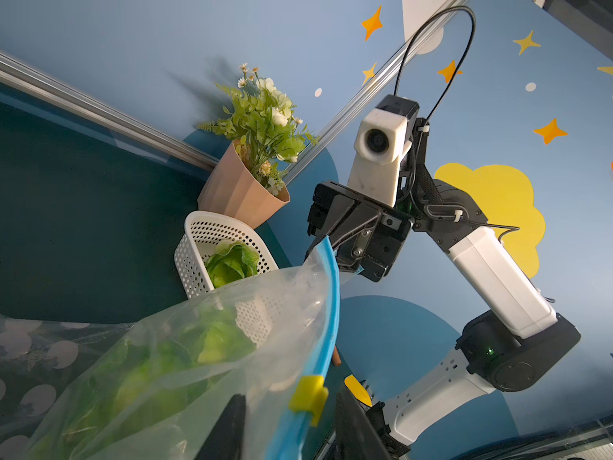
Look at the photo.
At what distance from the camera does the yellow slider seen at (309, 393) appear (cm)?
=> Roughly 7.3 cm from the viewpoint.
Can you see whether the spot at pixel (392, 124) or the spot at pixel (411, 305) is farther from the camera?
=> The spot at pixel (411, 305) is more distant.
Is the camera more than 15 cm away from the spot at pixel (36, 421)?
=> Yes.
What's the depth of the spot at pixel (181, 217) in this frame (cm)?
=> The spot at pixel (181, 217) sits about 56.0 cm away.
i need the depth for the spot at pixel (139, 57)
Answer in cm.
=> About 46.3 cm from the camera.
Which is closest to the camera between the spot at pixel (338, 77) and the spot at pixel (41, 36)?
=> The spot at pixel (41, 36).
